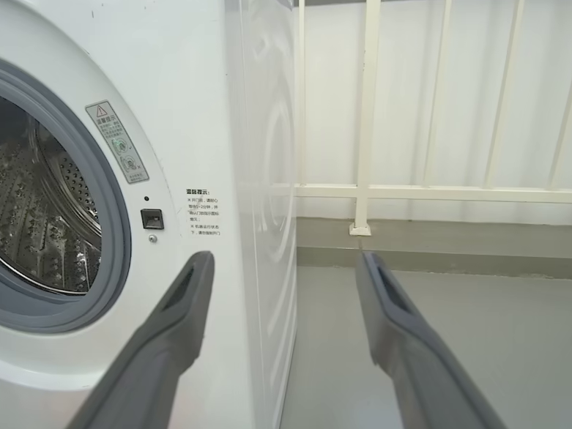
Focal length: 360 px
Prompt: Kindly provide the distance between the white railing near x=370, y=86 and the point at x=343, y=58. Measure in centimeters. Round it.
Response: 13 centimeters.

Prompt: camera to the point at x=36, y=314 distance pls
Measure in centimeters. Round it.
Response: 44 centimeters.

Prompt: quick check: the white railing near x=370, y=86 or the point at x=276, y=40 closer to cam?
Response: The point at x=276, y=40.

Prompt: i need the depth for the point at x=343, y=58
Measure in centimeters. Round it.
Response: 106 centimeters.

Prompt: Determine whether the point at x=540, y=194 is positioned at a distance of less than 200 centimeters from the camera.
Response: Yes.

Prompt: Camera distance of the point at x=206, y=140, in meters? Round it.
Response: 0.30 meters.

